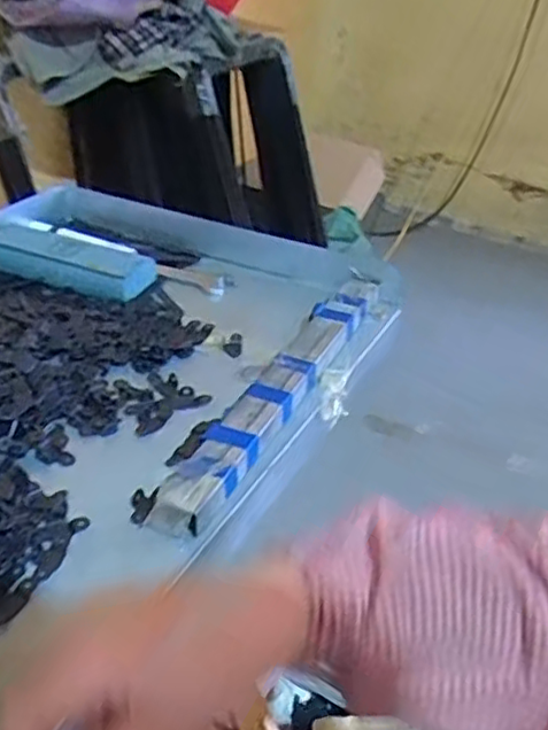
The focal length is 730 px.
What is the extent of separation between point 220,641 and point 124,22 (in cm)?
139.1

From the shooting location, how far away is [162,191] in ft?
5.65

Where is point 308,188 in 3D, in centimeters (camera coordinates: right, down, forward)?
(8.6, -44.2, 187.8)

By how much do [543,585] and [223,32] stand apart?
56.91 inches

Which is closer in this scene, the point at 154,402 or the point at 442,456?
the point at 154,402

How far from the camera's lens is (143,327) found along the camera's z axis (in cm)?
62.1

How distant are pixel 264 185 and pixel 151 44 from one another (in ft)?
1.93

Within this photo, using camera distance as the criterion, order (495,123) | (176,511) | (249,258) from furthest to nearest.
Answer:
(495,123) → (249,258) → (176,511)

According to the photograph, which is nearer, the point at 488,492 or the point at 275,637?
the point at 275,637

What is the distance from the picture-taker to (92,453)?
486 millimetres

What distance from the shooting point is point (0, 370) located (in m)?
0.55

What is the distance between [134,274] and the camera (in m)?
0.68

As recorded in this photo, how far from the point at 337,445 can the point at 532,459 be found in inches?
18.81

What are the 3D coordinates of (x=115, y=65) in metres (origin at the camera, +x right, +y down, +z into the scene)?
(-0.306, -0.574, 1.443)

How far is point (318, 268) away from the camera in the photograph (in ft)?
2.28

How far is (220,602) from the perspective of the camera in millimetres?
311

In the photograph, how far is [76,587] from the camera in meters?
0.39

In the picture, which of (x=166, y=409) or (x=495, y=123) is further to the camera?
(x=495, y=123)

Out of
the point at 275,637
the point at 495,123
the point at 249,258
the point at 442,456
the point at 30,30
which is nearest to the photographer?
the point at 275,637

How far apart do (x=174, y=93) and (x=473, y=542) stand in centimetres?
138.0

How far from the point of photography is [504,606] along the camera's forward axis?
322mm

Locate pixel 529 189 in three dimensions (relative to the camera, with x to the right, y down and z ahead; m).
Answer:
(0.904, -0.618, 2.660)

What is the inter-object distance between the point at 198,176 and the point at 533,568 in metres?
1.45
